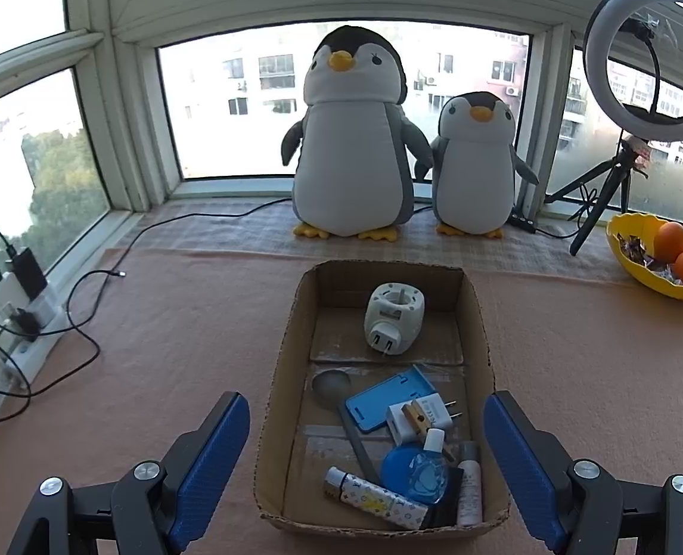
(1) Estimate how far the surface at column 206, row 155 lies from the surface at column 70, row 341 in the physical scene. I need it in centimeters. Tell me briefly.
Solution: Estimated: 43.0 cm.
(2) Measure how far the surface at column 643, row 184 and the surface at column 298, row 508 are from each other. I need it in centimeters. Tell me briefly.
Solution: approx 76.5 cm
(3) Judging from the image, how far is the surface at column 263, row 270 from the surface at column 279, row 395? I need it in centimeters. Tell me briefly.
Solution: Close to 23.5 cm.
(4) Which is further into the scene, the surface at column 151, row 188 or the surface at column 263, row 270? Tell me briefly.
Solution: My answer is the surface at column 151, row 188.
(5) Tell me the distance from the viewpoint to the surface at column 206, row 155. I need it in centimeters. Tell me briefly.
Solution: I'd estimate 66.2 cm.
